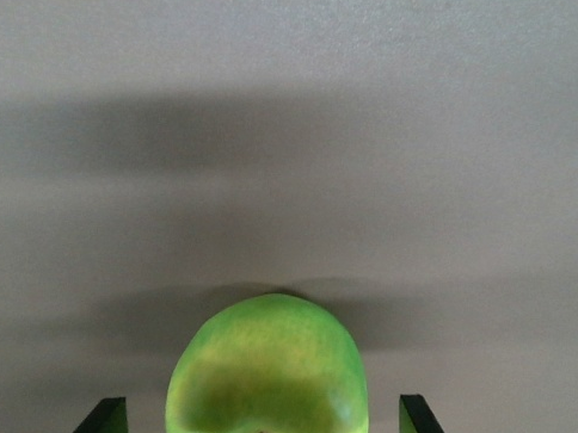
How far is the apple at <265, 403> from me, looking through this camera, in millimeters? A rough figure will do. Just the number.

163

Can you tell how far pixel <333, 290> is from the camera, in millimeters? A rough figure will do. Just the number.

208

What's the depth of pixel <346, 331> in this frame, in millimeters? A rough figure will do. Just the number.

215

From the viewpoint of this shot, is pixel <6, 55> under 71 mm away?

No.

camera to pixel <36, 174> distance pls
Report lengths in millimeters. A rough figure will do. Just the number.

192

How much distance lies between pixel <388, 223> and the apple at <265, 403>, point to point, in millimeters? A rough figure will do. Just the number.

89

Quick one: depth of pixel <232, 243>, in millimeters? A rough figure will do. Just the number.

201

